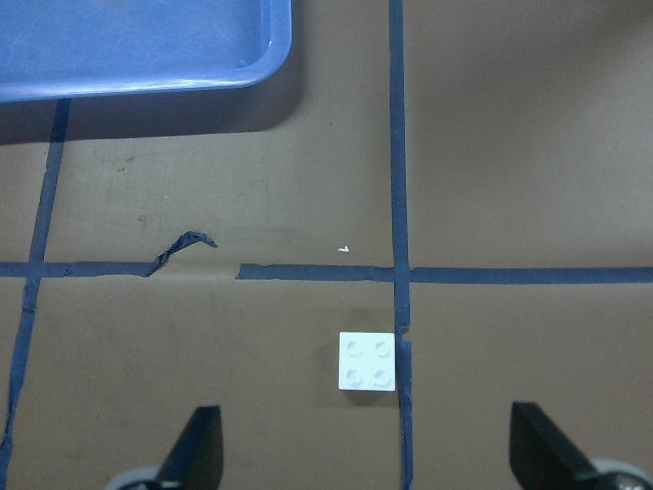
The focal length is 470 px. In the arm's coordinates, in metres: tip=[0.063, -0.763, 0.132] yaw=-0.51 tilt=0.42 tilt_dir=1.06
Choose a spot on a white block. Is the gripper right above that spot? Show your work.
White block: pixel (365, 364)
Going straight down, the gripper lands at: (350, 407)
Gap right in the picture: about 0.008 m
Gap up in the picture: about 0.023 m
Picture right, in the arm's axes = (cos(yaw), sin(yaw)) = (cos(-0.51), sin(-0.51)) = (0.873, -0.488)
Picture up, in the arm's axes = (-sin(yaw), cos(yaw)) = (0.488, 0.873)
Move = gap right * picture right + gap up * picture up = 0.008 * (0.873, -0.488) + 0.023 * (0.488, 0.873) = (0.018, 0.016) m
Goal = tip + move = (0.063, -0.763) + (0.018, 0.016) = (0.081, -0.747) m
Distance to move = sqrt(0.018^2 + 0.016^2) = 0.024 m
Lined up (within 0.02 m)? 0.024 >= 0.02, so no
